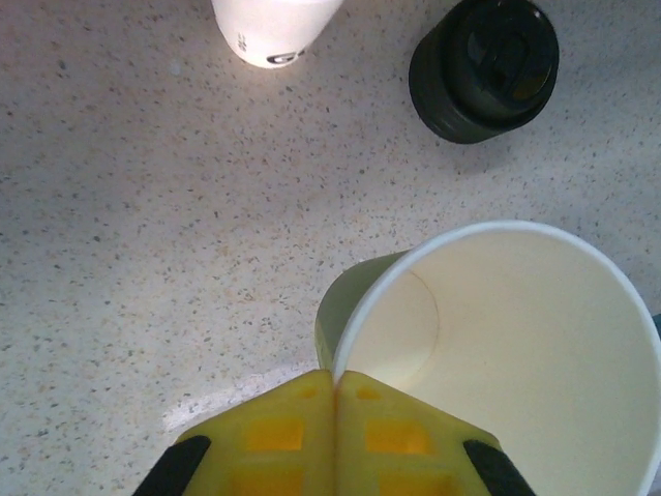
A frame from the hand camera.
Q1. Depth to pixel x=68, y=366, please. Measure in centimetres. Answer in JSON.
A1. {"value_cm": 24.6}

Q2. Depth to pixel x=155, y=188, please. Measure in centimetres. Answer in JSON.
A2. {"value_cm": 25.3}

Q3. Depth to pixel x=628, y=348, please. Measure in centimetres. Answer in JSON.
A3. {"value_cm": 10.7}

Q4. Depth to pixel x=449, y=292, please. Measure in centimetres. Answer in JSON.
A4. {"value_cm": 16.9}

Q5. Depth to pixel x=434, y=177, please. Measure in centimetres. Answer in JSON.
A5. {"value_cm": 29.8}

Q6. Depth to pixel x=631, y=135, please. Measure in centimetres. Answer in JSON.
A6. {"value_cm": 34.0}

